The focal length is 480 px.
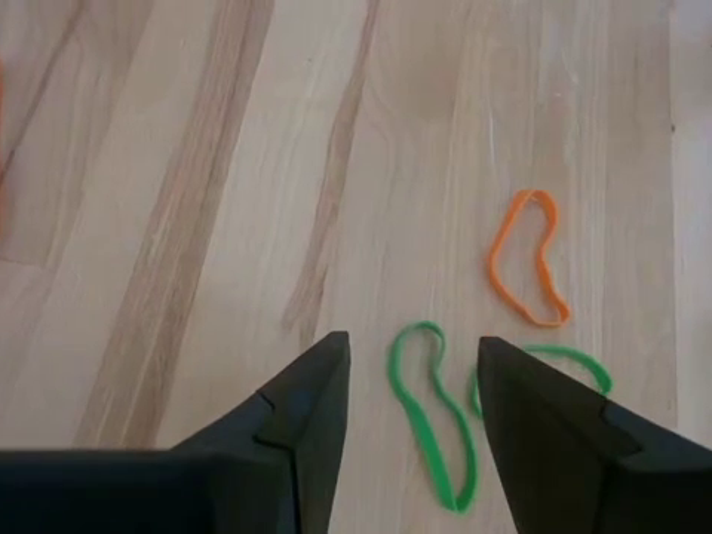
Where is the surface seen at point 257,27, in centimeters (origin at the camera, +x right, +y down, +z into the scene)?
(-4.3, -10.6, 21.3)

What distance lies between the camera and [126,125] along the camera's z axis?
0.19m

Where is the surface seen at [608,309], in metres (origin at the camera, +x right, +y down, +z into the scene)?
(0.126, 0.021, 0.233)

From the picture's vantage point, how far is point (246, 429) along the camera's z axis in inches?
2.47

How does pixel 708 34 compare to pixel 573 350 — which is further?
pixel 708 34

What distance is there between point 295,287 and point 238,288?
0.02 metres

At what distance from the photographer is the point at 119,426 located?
16.4 centimetres

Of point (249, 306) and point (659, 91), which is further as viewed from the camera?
point (659, 91)

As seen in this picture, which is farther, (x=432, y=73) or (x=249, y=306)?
(x=432, y=73)

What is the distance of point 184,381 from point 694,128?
315mm

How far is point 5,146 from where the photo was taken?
174 millimetres

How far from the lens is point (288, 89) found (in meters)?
0.21

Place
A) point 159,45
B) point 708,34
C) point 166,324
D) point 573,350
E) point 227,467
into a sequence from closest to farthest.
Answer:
point 227,467
point 166,324
point 159,45
point 573,350
point 708,34

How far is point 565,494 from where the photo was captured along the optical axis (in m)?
0.07

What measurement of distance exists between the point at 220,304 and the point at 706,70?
331mm

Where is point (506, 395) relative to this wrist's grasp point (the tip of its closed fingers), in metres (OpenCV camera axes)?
(0.013, 0.005, -0.022)

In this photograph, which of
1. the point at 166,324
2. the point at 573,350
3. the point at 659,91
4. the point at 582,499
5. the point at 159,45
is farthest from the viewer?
the point at 659,91

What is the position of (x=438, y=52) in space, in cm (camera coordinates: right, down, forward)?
(4.1, -10.7, 23.9)

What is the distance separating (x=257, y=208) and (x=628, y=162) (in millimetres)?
204

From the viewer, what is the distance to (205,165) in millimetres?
193

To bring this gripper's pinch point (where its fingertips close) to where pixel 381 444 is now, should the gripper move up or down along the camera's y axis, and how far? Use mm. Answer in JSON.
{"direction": "down", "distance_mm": 50}

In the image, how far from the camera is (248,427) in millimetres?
63

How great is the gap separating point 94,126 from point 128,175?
0.075 ft

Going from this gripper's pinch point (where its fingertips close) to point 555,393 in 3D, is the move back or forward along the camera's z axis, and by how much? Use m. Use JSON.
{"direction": "back", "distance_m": 0.034}

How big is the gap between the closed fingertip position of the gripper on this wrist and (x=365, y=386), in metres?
0.09

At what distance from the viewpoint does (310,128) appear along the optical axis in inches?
8.24

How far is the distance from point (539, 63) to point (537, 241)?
103 mm
